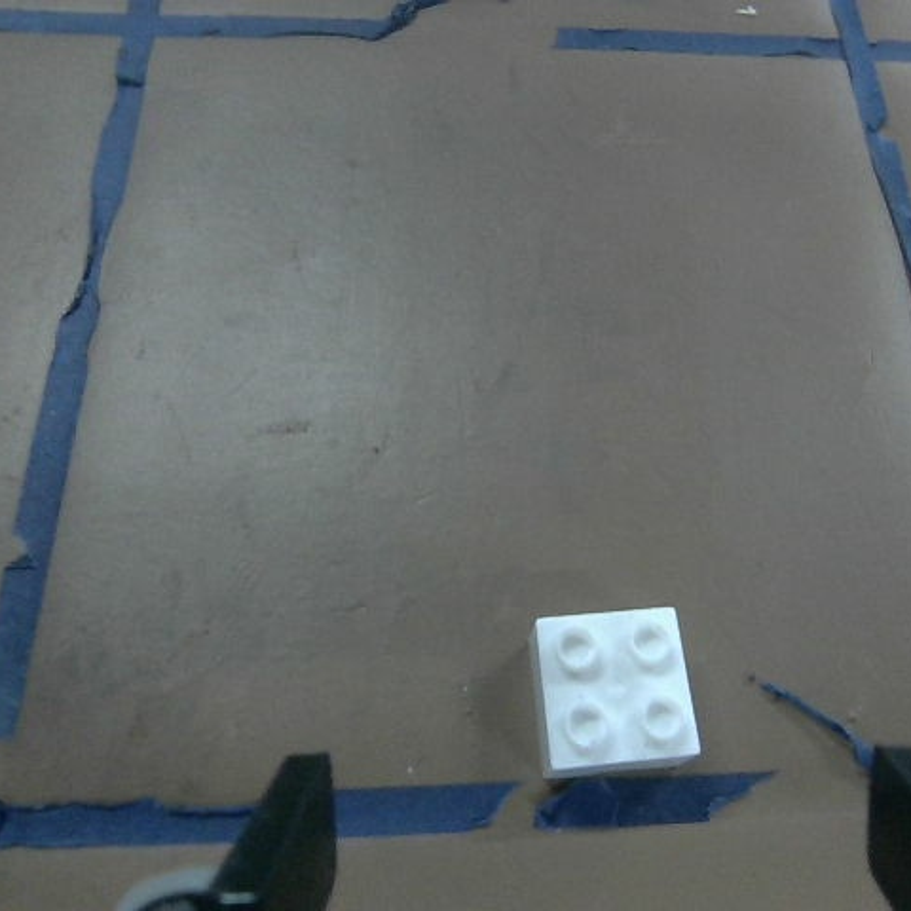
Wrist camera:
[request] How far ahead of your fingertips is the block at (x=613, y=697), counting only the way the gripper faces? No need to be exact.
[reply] 1 inch
